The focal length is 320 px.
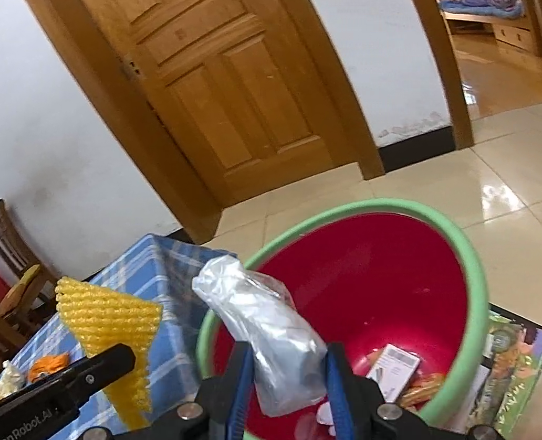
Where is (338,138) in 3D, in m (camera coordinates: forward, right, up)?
(1.474, 0.312, 0.392)

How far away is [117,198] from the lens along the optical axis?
1.502m

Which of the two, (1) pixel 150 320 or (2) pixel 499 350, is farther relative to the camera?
(2) pixel 499 350

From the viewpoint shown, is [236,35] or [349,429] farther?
[236,35]

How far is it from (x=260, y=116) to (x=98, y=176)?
833 millimetres

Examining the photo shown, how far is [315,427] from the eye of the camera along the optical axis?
340mm

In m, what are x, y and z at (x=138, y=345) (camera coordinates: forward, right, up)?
(0.176, -0.083, -0.074)

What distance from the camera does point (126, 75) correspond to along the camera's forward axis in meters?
1.371

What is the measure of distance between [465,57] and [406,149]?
2.006 metres

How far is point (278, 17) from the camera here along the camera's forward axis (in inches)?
46.34

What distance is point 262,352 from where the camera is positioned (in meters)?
0.112

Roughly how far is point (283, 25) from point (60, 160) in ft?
4.008

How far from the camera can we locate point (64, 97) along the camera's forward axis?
1184 mm

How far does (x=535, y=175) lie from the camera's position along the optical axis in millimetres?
891

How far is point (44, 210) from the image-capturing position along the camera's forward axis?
60.71 inches

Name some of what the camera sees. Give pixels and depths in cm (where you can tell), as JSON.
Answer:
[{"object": "small carton", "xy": [396, 366], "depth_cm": 33.3}, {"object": "crumpled clear plastic bag", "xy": [271, 326]}]

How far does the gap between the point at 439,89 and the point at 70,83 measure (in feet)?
5.085

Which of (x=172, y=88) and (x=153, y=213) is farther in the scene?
(x=153, y=213)
